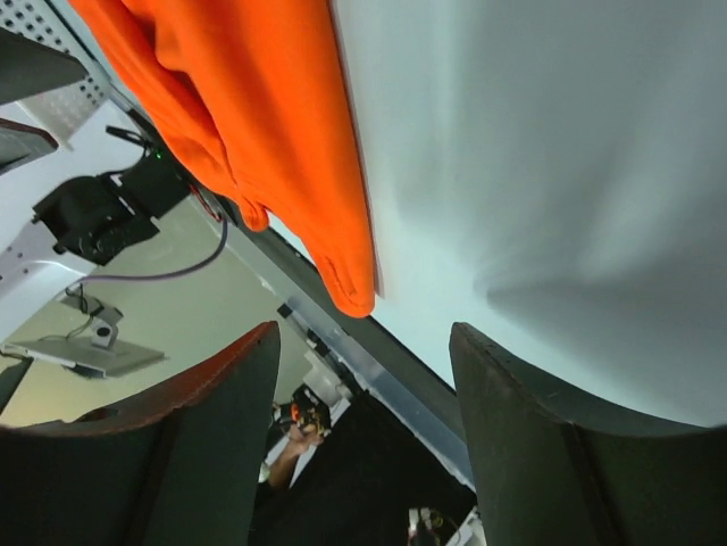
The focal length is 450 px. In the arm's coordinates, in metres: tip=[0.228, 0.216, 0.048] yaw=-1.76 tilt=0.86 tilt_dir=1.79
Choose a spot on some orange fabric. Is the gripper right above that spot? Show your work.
Orange fabric: pixel (235, 79)
Going straight down, the gripper lands at: (437, 260)
Error right in the image: about -0.082 m
Error up in the image: about 0.036 m
Image right, in the arm's axes = (cos(yaw), sin(yaw)) = (cos(-1.76), sin(-1.76)) = (-0.188, -0.982)
Image up, in the arm's axes = (-sin(yaw), cos(yaw)) = (0.982, -0.188)
Move = error right * image right + error up * image up = -0.082 * (-0.188, -0.982) + 0.036 * (0.982, -0.188) = (0.051, 0.074) m
Target = tip + move = (0.228, 0.216) + (0.051, 0.074) = (0.279, 0.290) m
Distance to move = sqrt(0.051^2 + 0.074^2) = 0.090 m
Lined up (within 0.02 m)? 0.090 >= 0.02, so no
